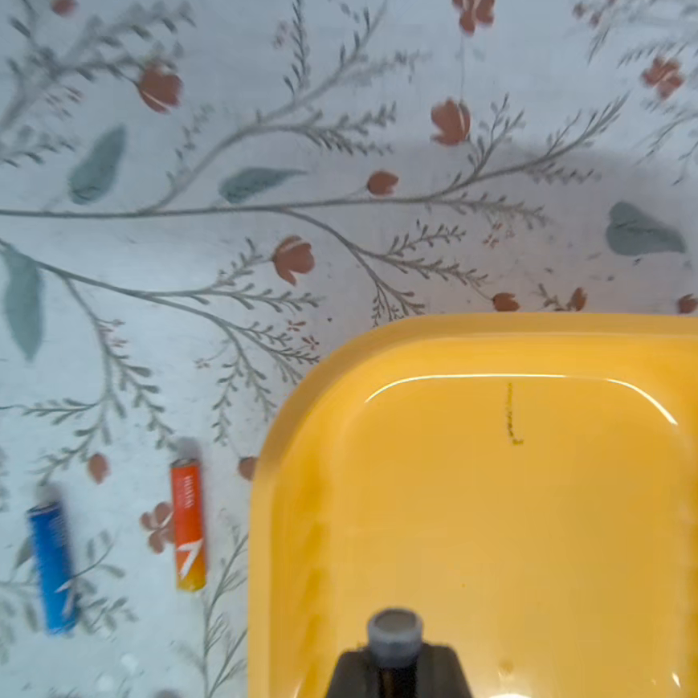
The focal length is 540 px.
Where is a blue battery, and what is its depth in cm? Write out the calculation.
Pixel: (48, 528)
Opposite edges: (43, 503), (64, 633)
Apparent size = √((64 - 43)² + (633 - 503)²) = 132 px
Physical size ≈ 4.4 cm
Depth = focal length × physical size / apparent size = 540 × 4.4 / 132 = 18.0 cm
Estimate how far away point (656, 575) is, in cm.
19.6
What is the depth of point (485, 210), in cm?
19.2
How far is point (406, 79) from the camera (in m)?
0.19
